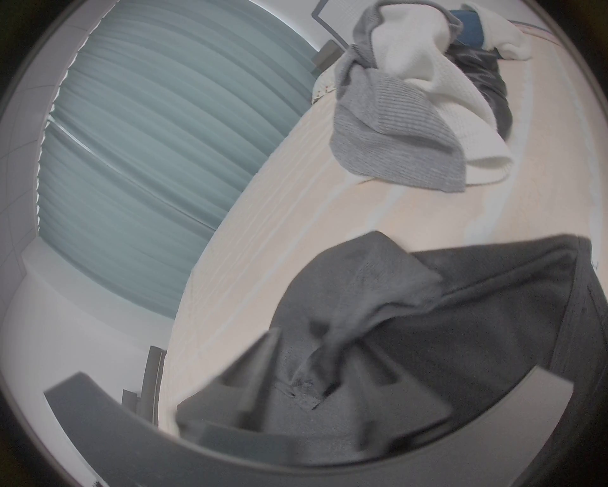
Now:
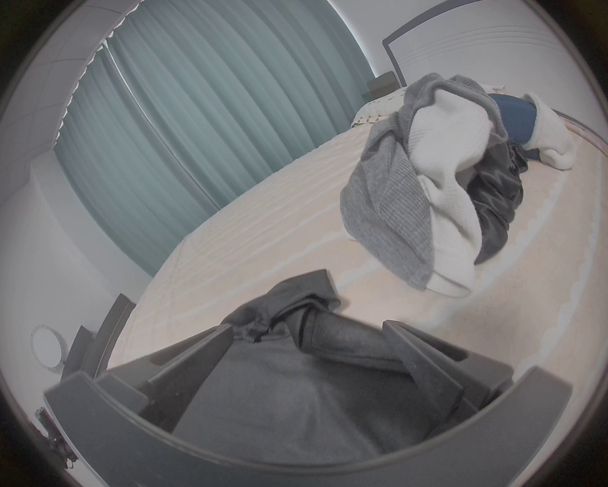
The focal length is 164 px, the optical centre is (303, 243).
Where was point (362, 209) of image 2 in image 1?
[360, 139]
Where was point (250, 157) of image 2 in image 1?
[227, 170]
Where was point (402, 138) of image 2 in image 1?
[369, 65]
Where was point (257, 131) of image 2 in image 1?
[225, 143]
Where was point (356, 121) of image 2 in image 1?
[315, 96]
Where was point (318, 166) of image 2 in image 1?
[296, 147]
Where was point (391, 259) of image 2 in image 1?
[416, 170]
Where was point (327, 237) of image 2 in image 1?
[333, 193]
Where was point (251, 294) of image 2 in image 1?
[273, 284]
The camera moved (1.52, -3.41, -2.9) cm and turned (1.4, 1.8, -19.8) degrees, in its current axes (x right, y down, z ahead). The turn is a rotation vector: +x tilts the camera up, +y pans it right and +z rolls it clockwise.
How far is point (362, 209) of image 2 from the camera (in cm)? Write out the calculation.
In image 1: (360, 139)
Lens distortion: too large to triangulate
Depth by eye ~ 16.4 cm
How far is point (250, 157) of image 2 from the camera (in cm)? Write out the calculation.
In image 1: (227, 170)
Lens distortion: too large to triangulate
Depth by eye ~ 118.0 cm
